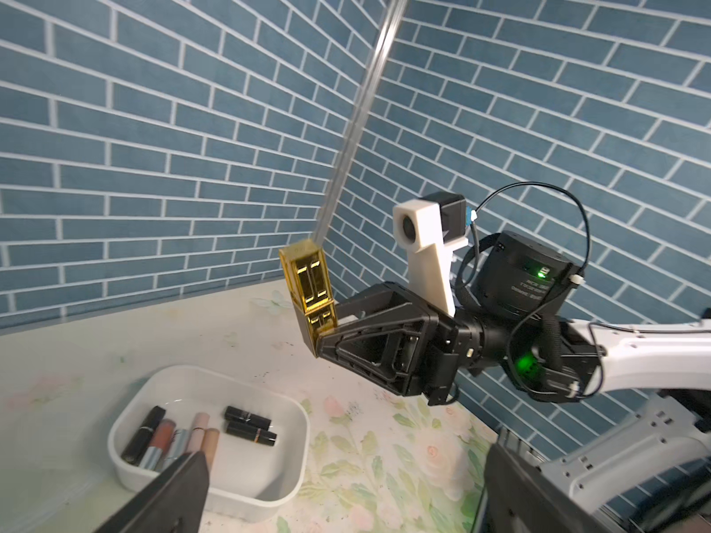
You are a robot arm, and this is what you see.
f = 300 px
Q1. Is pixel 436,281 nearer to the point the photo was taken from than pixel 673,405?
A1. Yes

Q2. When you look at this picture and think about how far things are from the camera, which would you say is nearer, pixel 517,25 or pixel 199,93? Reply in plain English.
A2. From the camera's viewpoint, the closer of pixel 517,25 and pixel 199,93 is pixel 199,93.

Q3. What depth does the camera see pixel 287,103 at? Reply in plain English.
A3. Pixel 287,103 has a depth from the camera of 659 millimeters.

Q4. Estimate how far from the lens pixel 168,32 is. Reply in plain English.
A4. In camera coordinates, pixel 168,32 has a depth of 446 millimeters.

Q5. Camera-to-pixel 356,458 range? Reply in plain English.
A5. The photo places pixel 356,458 at a depth of 509 millimeters.

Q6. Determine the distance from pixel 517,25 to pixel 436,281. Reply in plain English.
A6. A straight line from pixel 517,25 to pixel 436,281 would be 660 millimeters long.

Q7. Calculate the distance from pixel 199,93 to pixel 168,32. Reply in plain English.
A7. Pixel 199,93 and pixel 168,32 are 84 millimeters apart.

